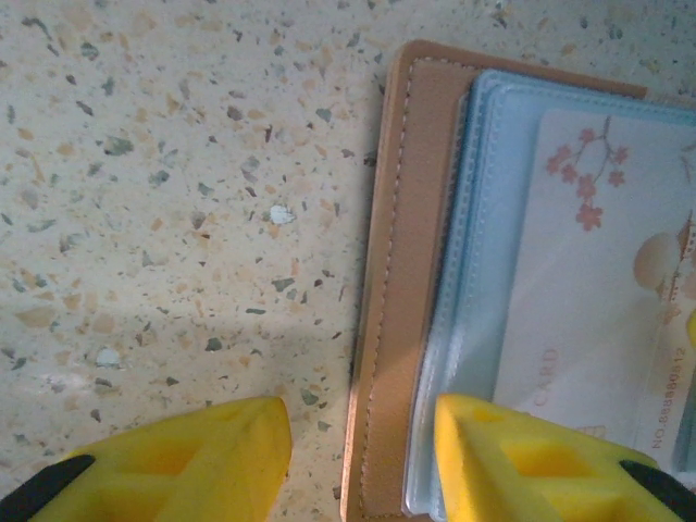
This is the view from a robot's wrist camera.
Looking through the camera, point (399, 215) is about 0.084 m away.
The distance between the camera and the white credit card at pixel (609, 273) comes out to 0.090 m.
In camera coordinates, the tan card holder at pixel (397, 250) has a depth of 0.085 m.
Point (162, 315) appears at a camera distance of 0.079 m.
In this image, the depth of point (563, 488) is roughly 0.056 m.
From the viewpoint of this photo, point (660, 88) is 0.099 m away.
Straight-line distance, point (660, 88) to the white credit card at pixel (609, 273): 0.047 m.
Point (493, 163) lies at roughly 0.079 m from the camera.
